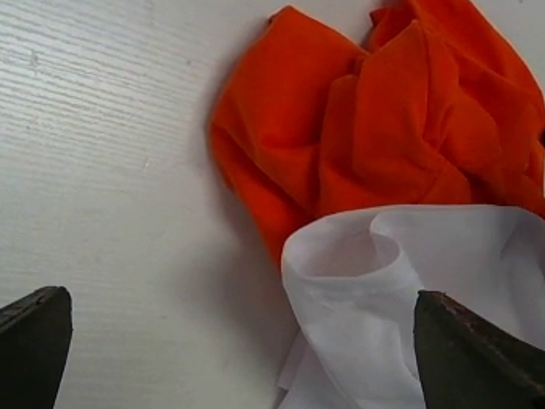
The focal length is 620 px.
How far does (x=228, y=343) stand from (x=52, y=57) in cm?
17.8

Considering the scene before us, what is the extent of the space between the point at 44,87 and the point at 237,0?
118mm

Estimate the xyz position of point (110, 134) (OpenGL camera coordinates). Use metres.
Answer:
(-0.081, 0.035, -0.311)

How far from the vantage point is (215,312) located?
1.132 ft

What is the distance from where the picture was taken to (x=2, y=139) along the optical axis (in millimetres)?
284

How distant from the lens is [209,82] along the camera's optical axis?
338 millimetres

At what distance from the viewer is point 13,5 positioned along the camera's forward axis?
0.285 m

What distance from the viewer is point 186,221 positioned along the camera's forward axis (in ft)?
1.095

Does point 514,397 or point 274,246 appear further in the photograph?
point 274,246

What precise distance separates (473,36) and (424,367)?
335mm

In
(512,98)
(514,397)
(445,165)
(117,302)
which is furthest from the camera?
(512,98)

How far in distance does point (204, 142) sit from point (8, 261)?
11.8 cm

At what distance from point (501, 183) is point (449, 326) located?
20.5 centimetres

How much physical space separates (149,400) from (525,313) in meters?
0.199

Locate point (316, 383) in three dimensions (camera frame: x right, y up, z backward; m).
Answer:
(0.026, -0.104, -0.355)

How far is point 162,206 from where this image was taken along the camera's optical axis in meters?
0.326

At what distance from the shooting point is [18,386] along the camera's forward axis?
0.385ft

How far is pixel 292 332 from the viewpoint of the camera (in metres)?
0.372

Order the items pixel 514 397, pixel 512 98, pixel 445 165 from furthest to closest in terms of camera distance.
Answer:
pixel 512 98 → pixel 445 165 → pixel 514 397

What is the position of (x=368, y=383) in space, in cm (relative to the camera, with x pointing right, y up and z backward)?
(4.6, -8.5, -29.2)

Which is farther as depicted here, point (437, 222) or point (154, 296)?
point (154, 296)

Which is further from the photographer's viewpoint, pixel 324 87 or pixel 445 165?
pixel 324 87

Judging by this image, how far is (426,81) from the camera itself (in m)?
0.286
